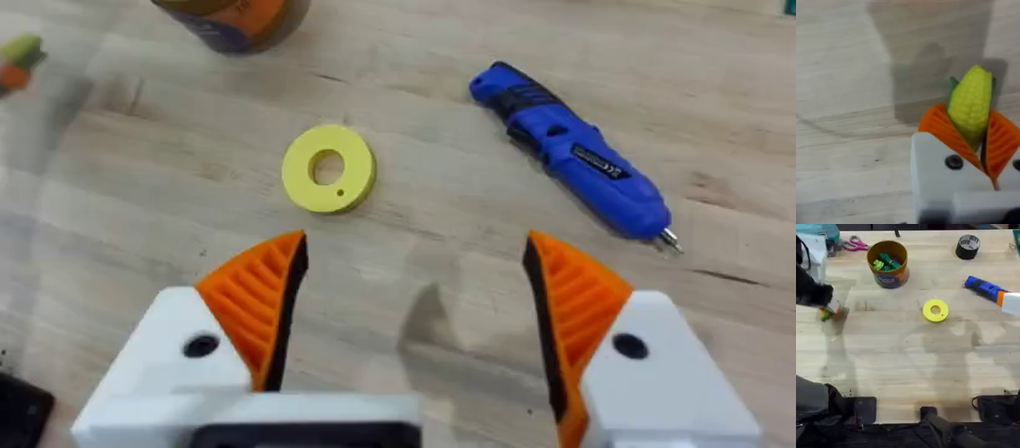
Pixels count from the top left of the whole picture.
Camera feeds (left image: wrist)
1. What depth would a depth sensor at the camera report for the screwdriver located at (573, 147) (cm)? A rough figure will do. Number only.
38
2. What's the screwdriver located at (573, 147)'s width (cm)? A rough figure will do. Number only.
5
3. How long would the screwdriver located at (573, 147) be if I held it up to a ruler (cm)? A rough figure will do. Number only.
23
